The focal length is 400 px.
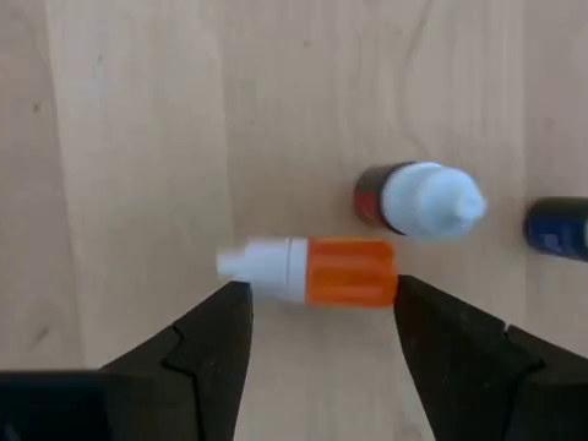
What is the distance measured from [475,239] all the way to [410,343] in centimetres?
4.7

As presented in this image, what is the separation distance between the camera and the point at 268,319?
0.116 metres

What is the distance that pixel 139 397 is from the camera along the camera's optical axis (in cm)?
4.0

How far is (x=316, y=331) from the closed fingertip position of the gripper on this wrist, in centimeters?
1.7

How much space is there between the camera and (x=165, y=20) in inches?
4.18

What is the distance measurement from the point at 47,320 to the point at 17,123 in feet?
0.179

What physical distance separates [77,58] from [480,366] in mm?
119

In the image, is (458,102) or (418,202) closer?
(418,202)

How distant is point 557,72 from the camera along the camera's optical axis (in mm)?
122

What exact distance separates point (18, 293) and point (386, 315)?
0.106m

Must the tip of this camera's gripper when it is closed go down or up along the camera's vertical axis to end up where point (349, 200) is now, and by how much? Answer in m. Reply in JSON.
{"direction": "up", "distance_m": 0.025}

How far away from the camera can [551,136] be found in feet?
0.403

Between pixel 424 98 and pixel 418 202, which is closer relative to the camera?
pixel 418 202

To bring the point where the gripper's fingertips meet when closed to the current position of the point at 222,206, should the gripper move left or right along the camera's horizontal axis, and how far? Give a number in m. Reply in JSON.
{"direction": "left", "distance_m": 0.029}

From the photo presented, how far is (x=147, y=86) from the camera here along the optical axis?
107 mm

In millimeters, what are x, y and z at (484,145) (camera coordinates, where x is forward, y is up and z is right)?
(120, 23, 58)

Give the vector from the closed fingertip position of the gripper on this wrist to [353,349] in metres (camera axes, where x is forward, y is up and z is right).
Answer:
(0.011, -0.020, 0.010)

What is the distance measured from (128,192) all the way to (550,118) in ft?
0.423

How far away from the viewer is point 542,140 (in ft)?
0.403

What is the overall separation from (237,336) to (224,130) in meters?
0.058

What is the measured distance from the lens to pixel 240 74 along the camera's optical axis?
0.110 metres

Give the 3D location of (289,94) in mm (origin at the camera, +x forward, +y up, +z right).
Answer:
(112, 36, -1)

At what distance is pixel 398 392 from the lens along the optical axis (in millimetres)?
123

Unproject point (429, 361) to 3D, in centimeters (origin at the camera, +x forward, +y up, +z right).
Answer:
(8.4, -3.0, 2.9)

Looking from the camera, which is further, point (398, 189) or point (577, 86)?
point (577, 86)
